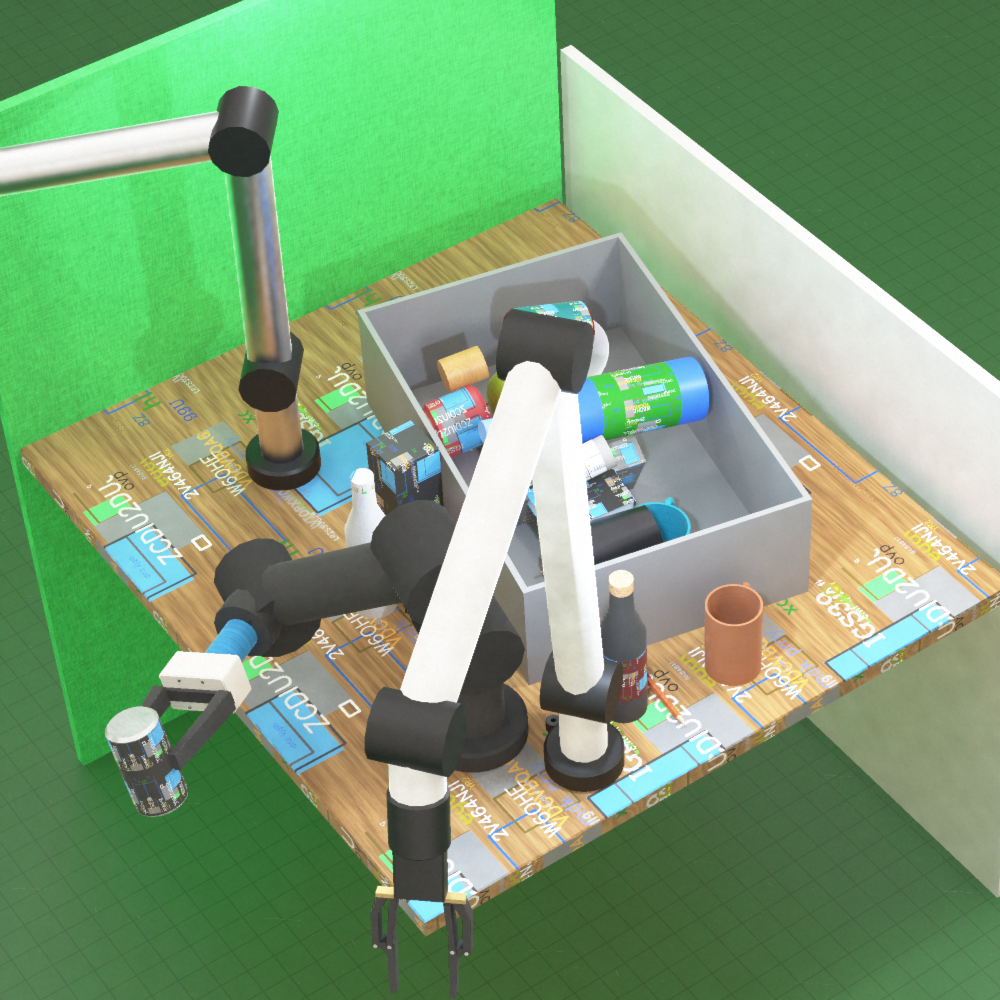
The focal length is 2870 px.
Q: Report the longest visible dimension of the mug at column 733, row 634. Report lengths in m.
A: Approximately 0.13 m.
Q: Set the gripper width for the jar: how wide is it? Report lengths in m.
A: Approximately 0.08 m.
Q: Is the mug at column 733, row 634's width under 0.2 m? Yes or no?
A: Yes.
